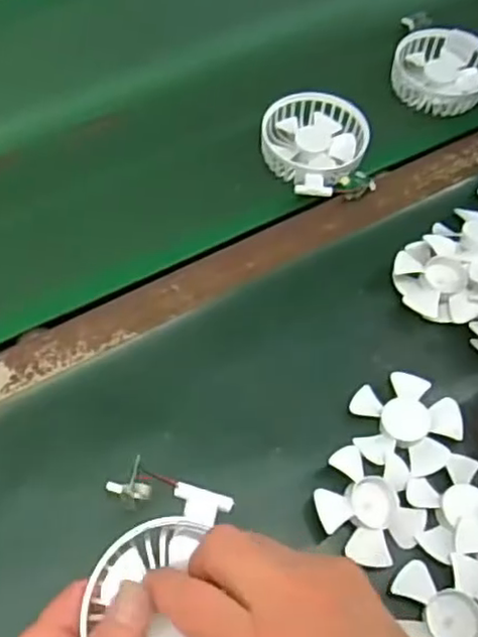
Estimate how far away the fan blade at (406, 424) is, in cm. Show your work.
Endpoints: (349, 412), (461, 412)
Physical size ≈ 7.5 cm
Apparent size = 461 − 349 = 112 px
Focal length ≈ 660 px
Depth = focal length × physical size / apparent size = 660 × 7.5 / 112 = 44.2 cm
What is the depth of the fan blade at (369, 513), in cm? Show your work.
Endpoints: (356, 446), (356, 563)
Physical size ≈ 7.3 cm
Apparent size = 563 − 446 = 117 px
Depth = focal length × physical size / apparent size = 660 × 7.3 / 117 = 41.2 cm
